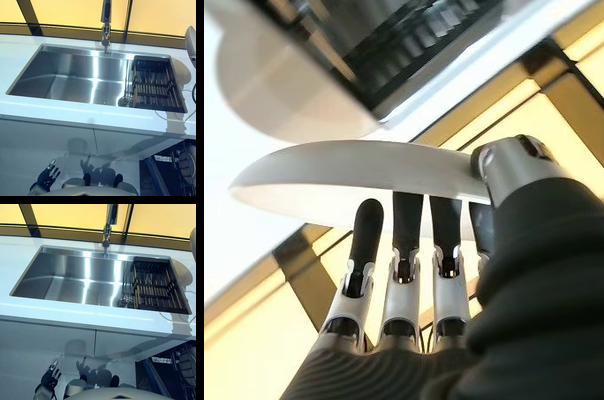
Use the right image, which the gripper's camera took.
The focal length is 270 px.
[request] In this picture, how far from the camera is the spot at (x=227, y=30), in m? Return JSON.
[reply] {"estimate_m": 0.176}
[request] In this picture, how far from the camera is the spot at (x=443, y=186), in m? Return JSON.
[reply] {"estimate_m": 0.104}
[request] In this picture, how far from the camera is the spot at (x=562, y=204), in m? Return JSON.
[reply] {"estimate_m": 0.070}
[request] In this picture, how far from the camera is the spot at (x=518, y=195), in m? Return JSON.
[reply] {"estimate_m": 0.080}
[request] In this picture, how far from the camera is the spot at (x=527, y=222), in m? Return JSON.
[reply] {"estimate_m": 0.070}
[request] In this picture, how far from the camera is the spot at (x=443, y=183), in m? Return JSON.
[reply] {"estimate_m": 0.104}
